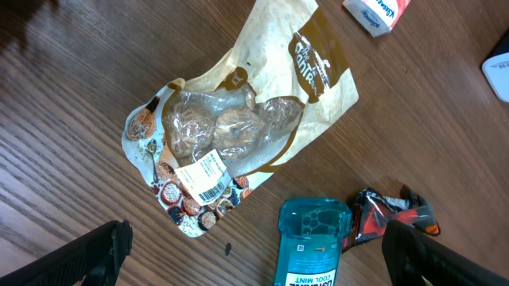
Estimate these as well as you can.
how much further does the gripper need to advance to be level with the white printed label at (203, 175)
Answer in centimeters. Answer: 11.2
Camera-to-snack bag at (227, 122) range, in centimeters? Answer: 21.1
Which way is the snack bag at (227, 122) from the fingertips, left or right, and how far, in centimeters? Answer: left: 2.3
